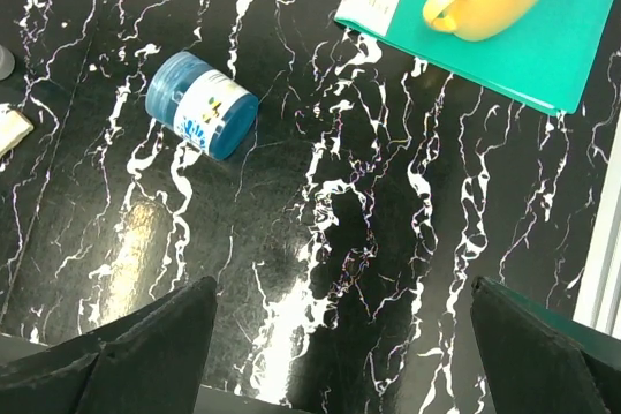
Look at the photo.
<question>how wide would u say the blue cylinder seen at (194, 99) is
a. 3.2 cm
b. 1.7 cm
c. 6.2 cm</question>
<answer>c</answer>
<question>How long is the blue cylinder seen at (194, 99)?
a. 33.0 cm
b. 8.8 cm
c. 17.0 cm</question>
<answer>b</answer>
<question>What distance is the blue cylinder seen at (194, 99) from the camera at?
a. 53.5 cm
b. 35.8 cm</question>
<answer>b</answer>
